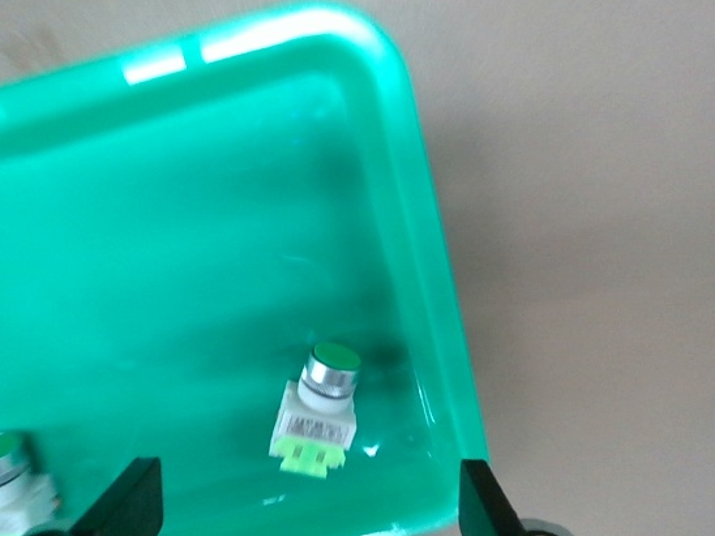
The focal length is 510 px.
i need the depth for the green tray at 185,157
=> About 8.9 inches
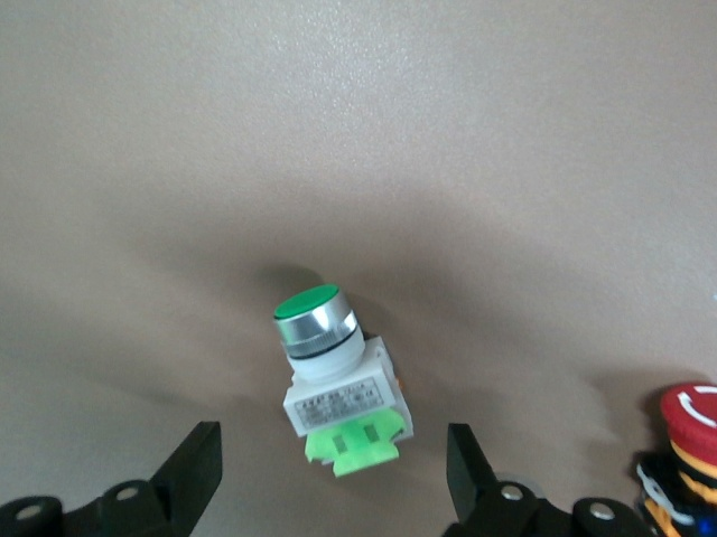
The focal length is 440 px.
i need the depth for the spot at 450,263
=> About 6.4 inches
